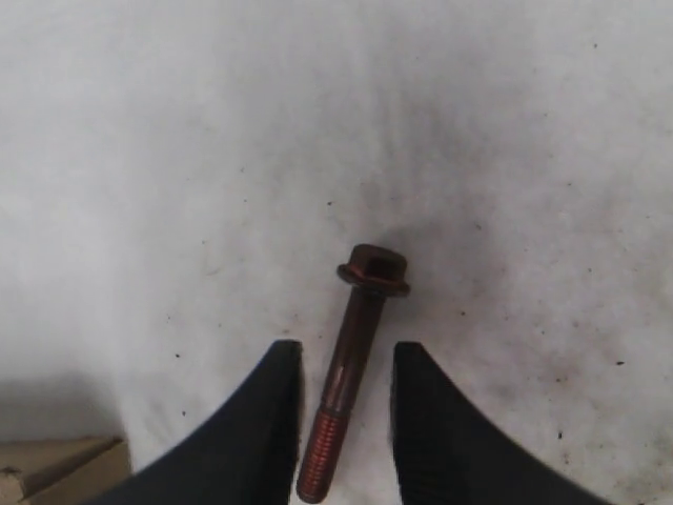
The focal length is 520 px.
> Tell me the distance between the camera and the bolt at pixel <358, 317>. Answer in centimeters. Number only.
13.9
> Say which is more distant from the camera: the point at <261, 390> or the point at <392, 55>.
point at <392, 55>
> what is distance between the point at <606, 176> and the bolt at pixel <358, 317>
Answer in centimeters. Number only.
7.4
